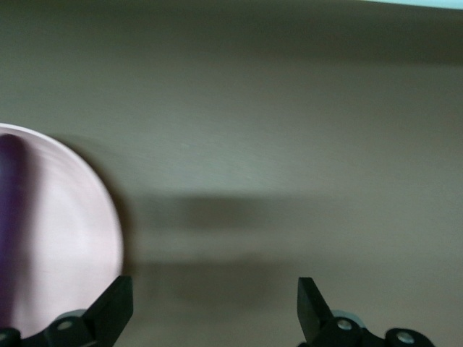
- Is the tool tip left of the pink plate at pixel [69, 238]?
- no
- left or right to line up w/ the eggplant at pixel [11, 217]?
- For the eggplant at pixel [11, 217], it's left.
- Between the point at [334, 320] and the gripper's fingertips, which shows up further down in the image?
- The point at [334, 320] is further down in the image.
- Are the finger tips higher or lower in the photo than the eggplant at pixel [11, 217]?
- In the photo, the finger tips appear lower than the eggplant at pixel [11, 217].
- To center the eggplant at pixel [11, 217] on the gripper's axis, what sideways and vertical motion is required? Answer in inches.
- The gripper should go 6.4 in to the left and 1.0 in up.
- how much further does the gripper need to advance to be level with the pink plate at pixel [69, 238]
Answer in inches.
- Approx. 2.5 in.
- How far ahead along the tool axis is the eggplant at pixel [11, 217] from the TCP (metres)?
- Approx. 0.052 m.
